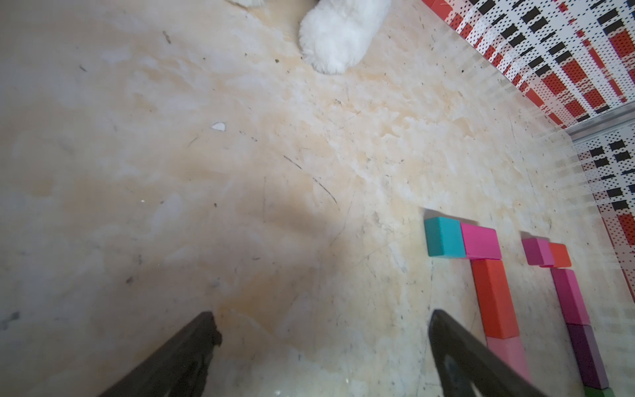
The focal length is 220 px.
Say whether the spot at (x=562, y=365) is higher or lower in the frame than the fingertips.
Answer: In the frame, the spot at (x=562, y=365) appears lower than the fingertips.
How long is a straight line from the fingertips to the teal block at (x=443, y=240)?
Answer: Around 131 mm to the teal block at (x=443, y=240).
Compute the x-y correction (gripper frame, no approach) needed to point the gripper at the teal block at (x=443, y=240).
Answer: You'd move 99 mm to the right and 23 mm down.
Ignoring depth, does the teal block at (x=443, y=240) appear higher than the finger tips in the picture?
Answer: Yes.
